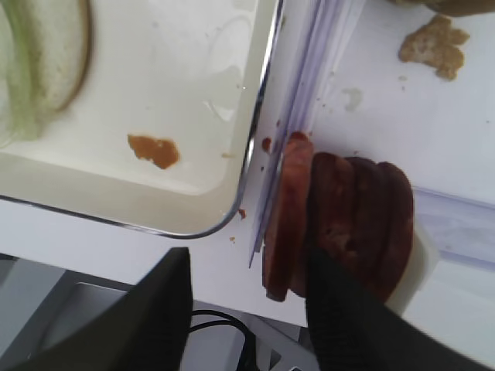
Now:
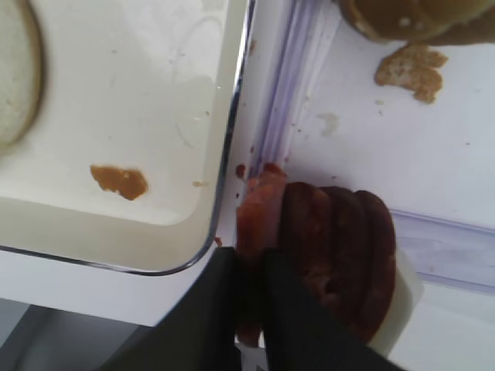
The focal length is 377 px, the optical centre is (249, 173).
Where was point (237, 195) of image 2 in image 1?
[262, 168]
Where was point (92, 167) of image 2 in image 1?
[129, 136]
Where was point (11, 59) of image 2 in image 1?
[62, 29]
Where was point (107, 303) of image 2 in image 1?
[136, 269]
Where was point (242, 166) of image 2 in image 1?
[268, 139]
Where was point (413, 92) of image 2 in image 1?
[435, 69]
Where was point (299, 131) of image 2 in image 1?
[324, 105]
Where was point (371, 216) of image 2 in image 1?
[391, 182]
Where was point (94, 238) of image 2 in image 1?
[129, 202]
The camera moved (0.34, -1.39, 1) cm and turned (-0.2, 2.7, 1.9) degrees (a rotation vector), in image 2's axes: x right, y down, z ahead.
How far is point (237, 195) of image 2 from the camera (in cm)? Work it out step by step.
Same point in image 1: (262, 168)
Lens distortion: small
Without the rotation = (262, 168) rotated by (0.2, -2.7, -1.9) degrees = (244, 167)
Parallax in y = 167 − 195 = -28 px
Pixels from centre = 167 − 173 = -6 px
Depth = (focal length × move down − pixels from centre × move ahead) / parallax = (377 × (-1.39) − (-6) × 1) / (-28) = (-524.03 − (-6)) / (-28) = -518.03 / (-28) = 18.5 cm
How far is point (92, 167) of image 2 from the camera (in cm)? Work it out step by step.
Same point in image 1: (129, 136)
Lens distortion: small
Without the rotation = (129, 136) rotated by (0.2, -2.7, -1.9) degrees = (108, 138)
Parallax in y = 138 − 167 = -29 px
Pixels from centre = 138 − 173 = -35 px
Depth = (focal length × move down − pixels from centre × move ahead) / parallax = (377 × (-1.39) − (-35) × 1) / (-29) = (-524.03 − (-35)) / (-29) = -489.03 / (-29) = 16.9 cm
